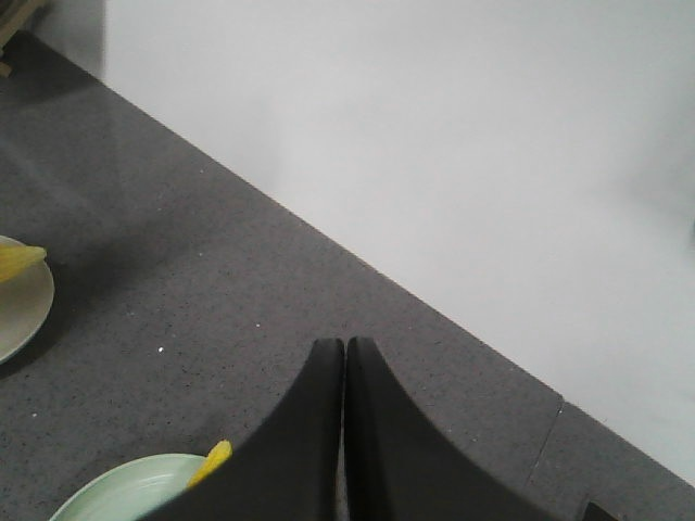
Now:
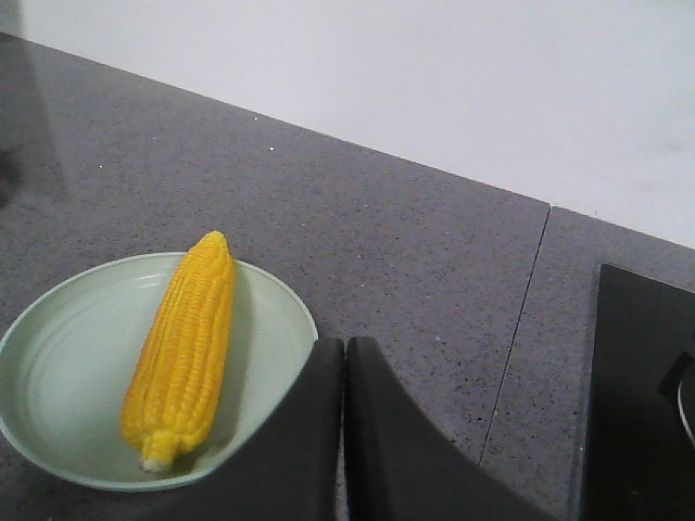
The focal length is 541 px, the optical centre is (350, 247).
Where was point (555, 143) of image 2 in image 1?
[581, 345]
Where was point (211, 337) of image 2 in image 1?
out of view
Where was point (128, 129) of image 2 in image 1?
[178, 236]
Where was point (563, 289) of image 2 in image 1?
out of view
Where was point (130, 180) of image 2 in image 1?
[168, 316]
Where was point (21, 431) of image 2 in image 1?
out of view
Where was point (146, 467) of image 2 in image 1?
out of view
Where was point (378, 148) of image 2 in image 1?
[411, 283]
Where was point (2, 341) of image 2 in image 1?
out of view
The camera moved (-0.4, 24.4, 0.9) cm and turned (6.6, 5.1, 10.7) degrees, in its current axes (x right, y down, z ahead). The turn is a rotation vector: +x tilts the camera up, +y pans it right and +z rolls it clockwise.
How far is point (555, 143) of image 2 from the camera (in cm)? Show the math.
In image 1: (581, 345)
Lens distortion: small
Corrected for the turn = (581, 345) rotated by (-6.6, -5.1, -10.7) degrees = (550, 366)
Disparity in y = 366 − 143 = 223 px
Pixels from centre = 366 − 247 = 119 px
Depth = (focal length × move down − pixels from centre × move ahead) ÷ disparity = (541 × 24.4 − 119 × 0.9) ÷ 223 = (13200.4 − 107.1) ÷ 223 = 13093.3 ÷ 223 = 58.7 cm
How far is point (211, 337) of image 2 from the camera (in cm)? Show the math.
In image 1: out of view, so can't triangulate
Depth ≈ 32.7 cm
